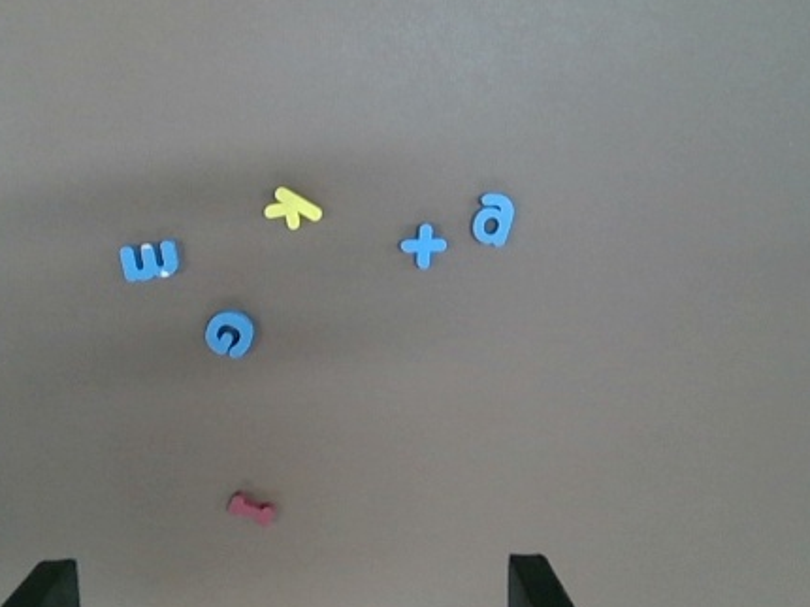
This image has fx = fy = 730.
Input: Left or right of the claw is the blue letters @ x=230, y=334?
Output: Left, no doubt.
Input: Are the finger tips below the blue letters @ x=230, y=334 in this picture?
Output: Yes.
